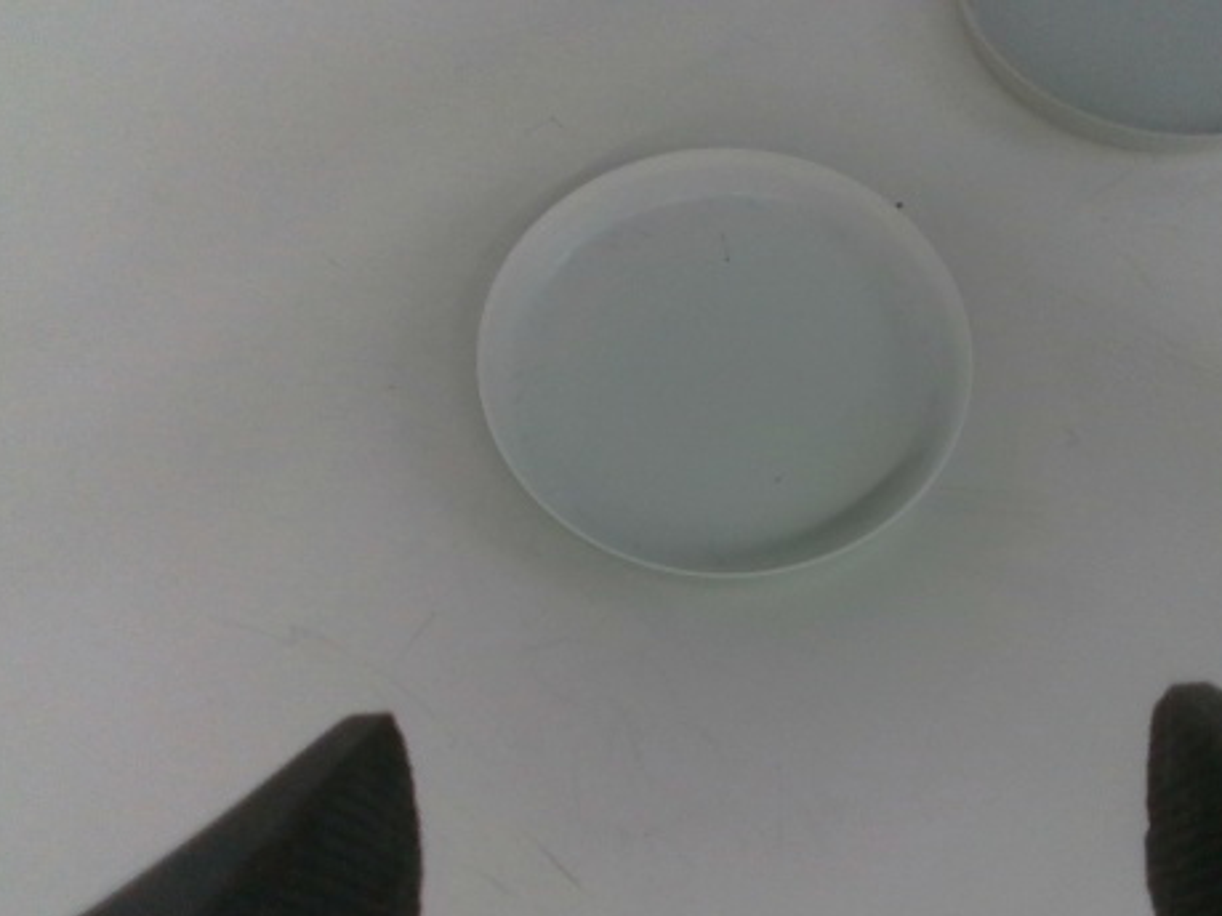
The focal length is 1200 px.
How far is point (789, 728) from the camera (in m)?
0.413
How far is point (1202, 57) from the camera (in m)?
0.568
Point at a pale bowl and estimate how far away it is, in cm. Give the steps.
Position in the image: (725, 358)
Endpoints: (477, 362), (970, 362)
Apparent size = 970 − 477 = 493 px
Physical size ≈ 18.9 cm
Depth = focal length × physical size ÷ apparent size = 1200 × 18.9 ÷ 493 = 46.0 cm
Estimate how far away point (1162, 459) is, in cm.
46.9
